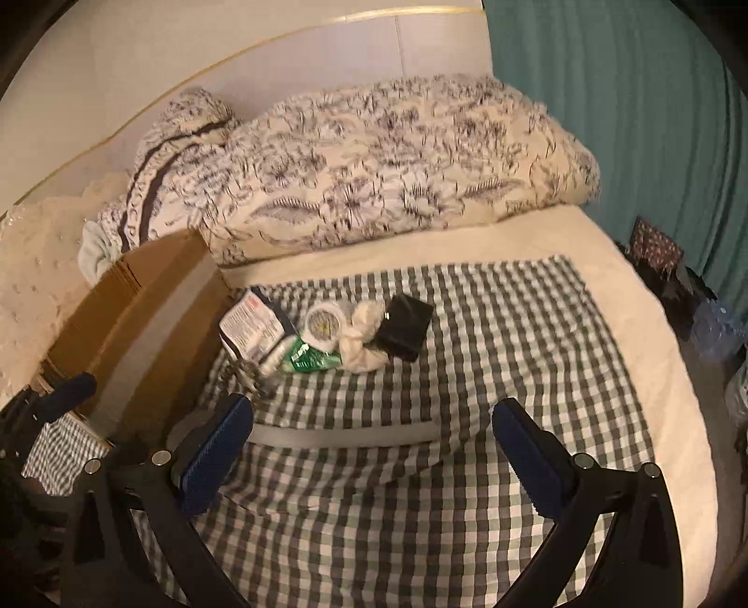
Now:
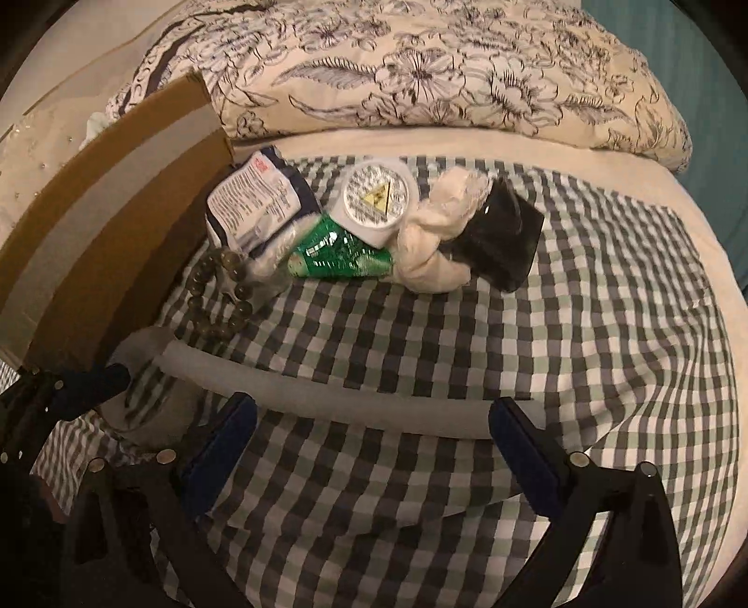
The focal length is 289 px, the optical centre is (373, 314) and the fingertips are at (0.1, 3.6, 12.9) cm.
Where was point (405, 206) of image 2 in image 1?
[339, 329]
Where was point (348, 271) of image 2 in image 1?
[317, 367]
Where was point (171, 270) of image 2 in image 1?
[202, 373]
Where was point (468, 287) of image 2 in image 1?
[388, 364]
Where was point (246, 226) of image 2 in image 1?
[251, 343]
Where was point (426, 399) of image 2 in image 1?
[367, 428]
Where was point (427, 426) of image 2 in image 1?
[368, 441]
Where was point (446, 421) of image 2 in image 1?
[378, 437]
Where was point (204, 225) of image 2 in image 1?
[220, 341]
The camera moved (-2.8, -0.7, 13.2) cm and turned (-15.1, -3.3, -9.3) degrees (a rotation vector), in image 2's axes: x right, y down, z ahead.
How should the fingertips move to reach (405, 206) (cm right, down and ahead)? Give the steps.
Same point in image 1: (339, 329)
Lens distortion: small
Without the rotation = (339, 329) rotated by (15.1, 3.3, 9.3) degrees = (359, 248)
Shift in x = 359 - 405 = -46 px
Pixels from centre = 359 - 373 = -14 px
Depth = (focal length * move right - pixels from centre * move ahead) / shift = (289 * (-2.8) - (-14) * 13.2) / (-46) = (-809.2 - (-184.8)) / (-46) = -624.4 / (-46) = 13.6 cm
Right of the camera: about 1.6 cm
Down from the camera: about -5.3 cm
From the fingertips = (right, down, depth) - fingertips = (1.6, -5.3, 13.6) - (0.1, 3.6, 12.9) = (1.5, -8.9, 0.7) cm
Would the fingertips close on that exact spot? no
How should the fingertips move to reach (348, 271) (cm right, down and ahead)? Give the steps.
Same point in image 1: (317, 367)
Lens distortion: too large to triangulate
Estimated depth: about 17.2 cm
Right of the camera = (x - centre x) * depth / focal length = (348 - 373) * 17.2 / 289 = -1.5 cm
Down from the camera = (y - centre y) * depth / focal length = (271 - 314) * 17.2 / 289 = -2.6 cm
From the fingertips = (right, down, depth) - fingertips = (-1.5, -2.6, 17.2) - (0.1, 3.6, 12.9) = (-1.6, -6.2, 4.3) cm
Would the fingertips close on that exact spot? no
